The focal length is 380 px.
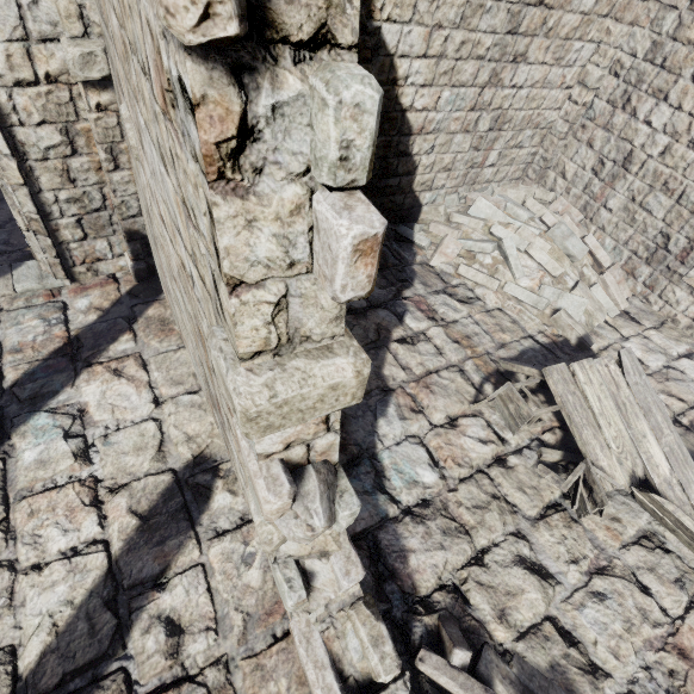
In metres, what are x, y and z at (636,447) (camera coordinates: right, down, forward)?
(4.09, 1.43, 5.34)

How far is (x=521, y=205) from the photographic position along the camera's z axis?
889 centimetres

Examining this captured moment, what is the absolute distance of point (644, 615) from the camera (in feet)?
14.3

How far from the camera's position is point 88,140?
521 cm

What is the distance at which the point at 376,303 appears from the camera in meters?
7.23

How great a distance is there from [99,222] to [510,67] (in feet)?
26.4

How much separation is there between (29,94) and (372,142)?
17.9 ft

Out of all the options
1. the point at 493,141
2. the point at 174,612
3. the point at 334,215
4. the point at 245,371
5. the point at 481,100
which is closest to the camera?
the point at 334,215

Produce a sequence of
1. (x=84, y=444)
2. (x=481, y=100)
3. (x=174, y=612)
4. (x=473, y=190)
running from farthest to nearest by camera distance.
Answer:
(x=473, y=190), (x=481, y=100), (x=84, y=444), (x=174, y=612)

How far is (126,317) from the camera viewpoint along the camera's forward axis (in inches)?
240

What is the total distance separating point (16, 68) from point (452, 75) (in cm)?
658

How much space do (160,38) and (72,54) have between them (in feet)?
13.9

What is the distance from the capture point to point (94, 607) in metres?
3.68

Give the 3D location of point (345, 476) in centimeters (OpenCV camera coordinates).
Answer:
(-1, 102, 298)

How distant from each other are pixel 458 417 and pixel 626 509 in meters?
2.33

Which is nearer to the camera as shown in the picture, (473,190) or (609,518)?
(609,518)

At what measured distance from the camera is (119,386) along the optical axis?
5300 millimetres

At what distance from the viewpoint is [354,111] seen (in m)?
1.36

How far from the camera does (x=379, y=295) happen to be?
7.40 metres

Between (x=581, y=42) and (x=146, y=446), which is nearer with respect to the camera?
(x=146, y=446)

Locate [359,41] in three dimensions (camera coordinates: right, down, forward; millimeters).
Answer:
(195, -4706, 5972)

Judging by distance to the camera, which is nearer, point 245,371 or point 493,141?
point 245,371

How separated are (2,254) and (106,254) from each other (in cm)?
197
